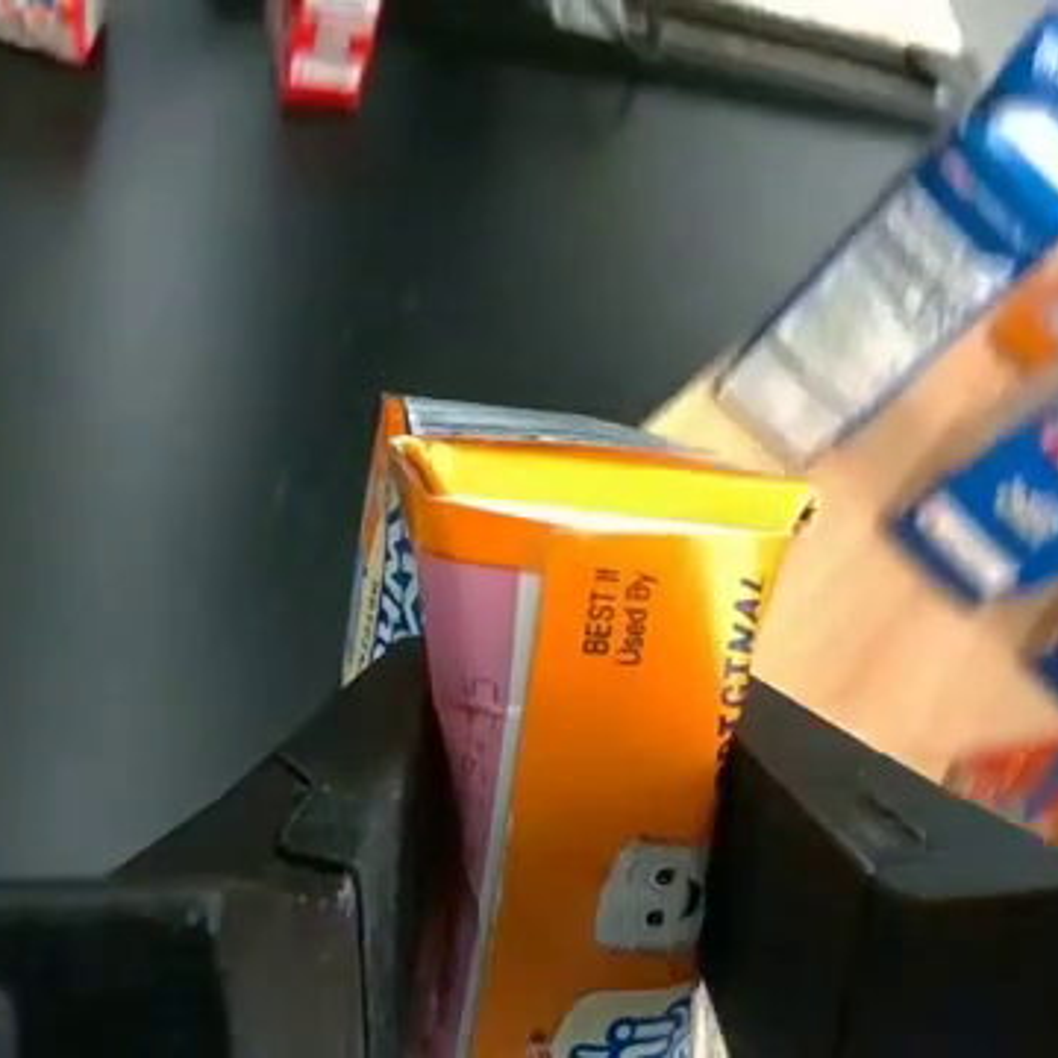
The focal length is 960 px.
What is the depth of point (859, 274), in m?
0.253
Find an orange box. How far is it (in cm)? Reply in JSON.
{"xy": [601, 553], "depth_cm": 7.6}
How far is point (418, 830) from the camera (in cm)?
8.1
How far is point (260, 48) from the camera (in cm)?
53.0
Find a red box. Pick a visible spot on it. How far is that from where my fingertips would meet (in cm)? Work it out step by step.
Where the fingertips would meet: pixel (564, 685), depth: about 10.9 cm
Red box: pixel (312, 83), depth: about 50.8 cm
Forward = object depth - fingertip depth = 50.8 - 10.9 = 39.9 cm
Right of the fingertips: about -9.5 cm
Down from the fingertips: about -25.3 cm
Total distance = sqrt(forward^2 + right^2 + down^2) = sqrt(39.9^2 + (-9.5)^2 + (-25.3)^2) = 48.2 cm
